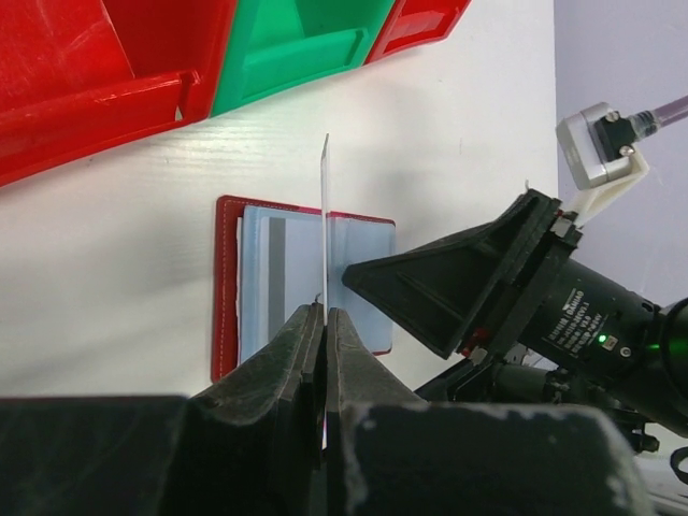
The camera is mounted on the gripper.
point-to-point distance point <92, 142>–point <558, 241> (m) = 0.212
line length point <172, 318> to point <108, 370> (m) = 0.037
point <172, 318> camera range (m) = 0.230
point <664, 355> distance from lens (m) = 0.221
farther target (point <92, 142>, point <489, 66>) = point <489, 66>
proximity winner point <108, 370> vs point <593, 81> = point <108, 370>
point <489, 66> / point <593, 81> distance (m) = 0.263
point <558, 241> depth (m) = 0.234
